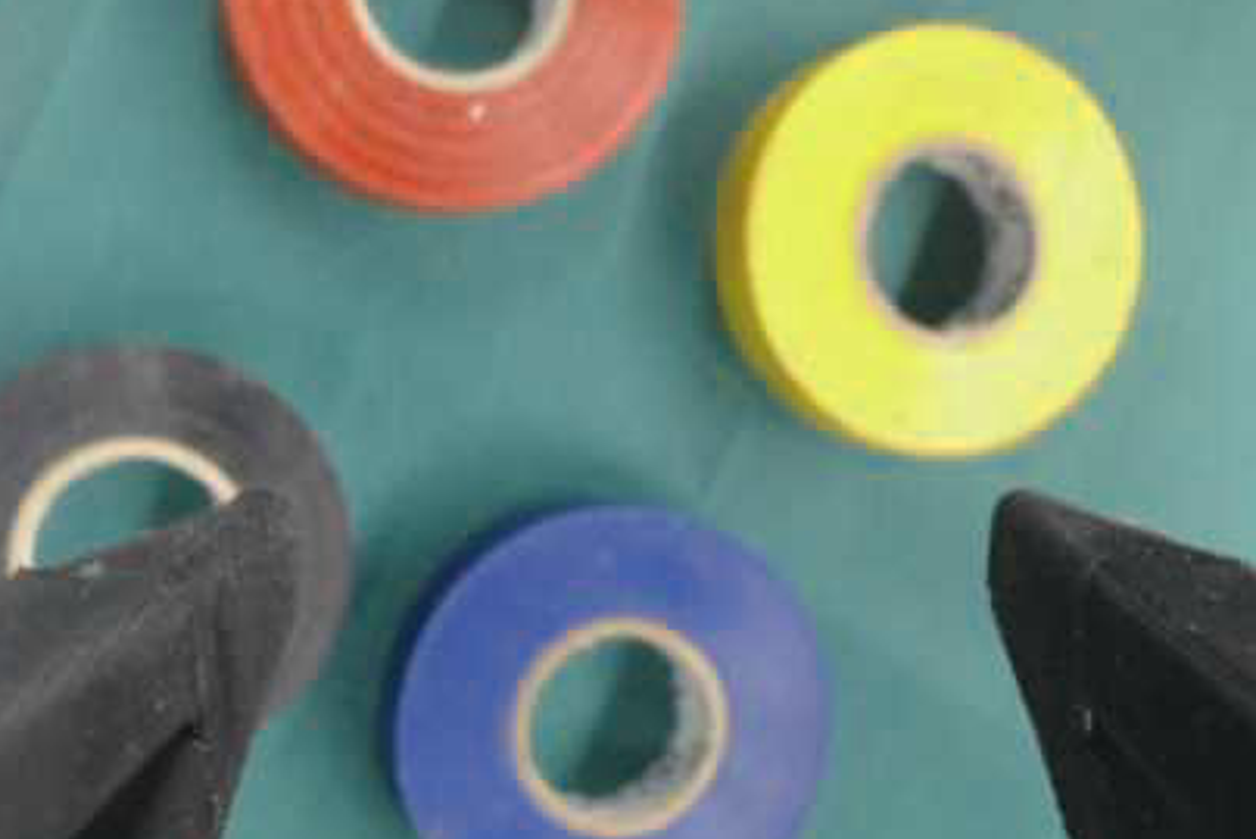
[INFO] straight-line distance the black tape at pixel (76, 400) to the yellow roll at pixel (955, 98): 15.6 centimetres
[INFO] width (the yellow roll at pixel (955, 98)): 7.7 centimetres
